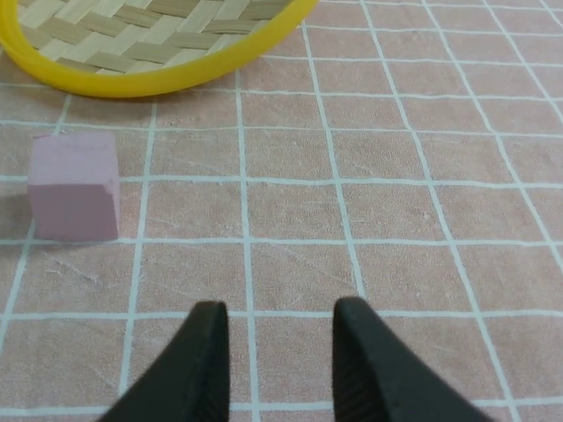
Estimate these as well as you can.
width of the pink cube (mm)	36
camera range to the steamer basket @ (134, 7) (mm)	405
